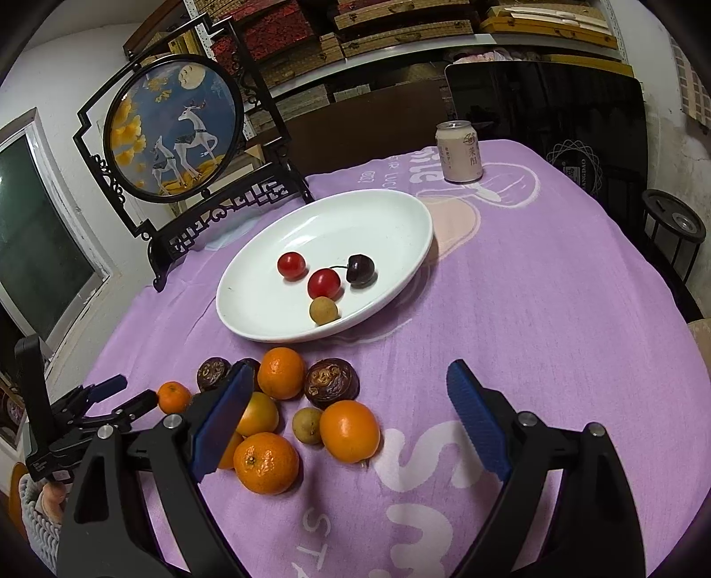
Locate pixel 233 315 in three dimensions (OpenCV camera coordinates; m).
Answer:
(-0.128, 0.027, 0.273)

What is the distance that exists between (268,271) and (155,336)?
8.47 inches

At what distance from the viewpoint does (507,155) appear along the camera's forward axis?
38.5cm

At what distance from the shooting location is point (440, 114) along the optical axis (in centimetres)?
87.1

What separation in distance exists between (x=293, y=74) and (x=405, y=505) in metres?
1.29

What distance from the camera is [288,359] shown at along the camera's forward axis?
192mm

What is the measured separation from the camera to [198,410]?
74 millimetres

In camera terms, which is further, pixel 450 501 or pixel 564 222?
pixel 564 222

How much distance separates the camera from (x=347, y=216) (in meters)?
0.37

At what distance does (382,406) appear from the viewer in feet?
0.57

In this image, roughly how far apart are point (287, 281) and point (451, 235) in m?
0.19

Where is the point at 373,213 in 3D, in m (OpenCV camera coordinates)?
(0.027, -0.102, 0.351)

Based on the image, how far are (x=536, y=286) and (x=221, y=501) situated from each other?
1.008ft

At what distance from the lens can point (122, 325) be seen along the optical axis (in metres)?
0.43

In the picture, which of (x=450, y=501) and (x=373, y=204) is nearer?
(x=450, y=501)

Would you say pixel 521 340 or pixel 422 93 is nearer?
pixel 521 340

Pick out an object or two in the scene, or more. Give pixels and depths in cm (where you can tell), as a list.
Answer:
- purple cloth (555, 289): 18.1 cm
- black board (578, 146)
- white plate (400, 214): 31.8 cm
- can (459, 152): 33.6 cm

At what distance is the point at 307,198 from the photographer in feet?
1.57
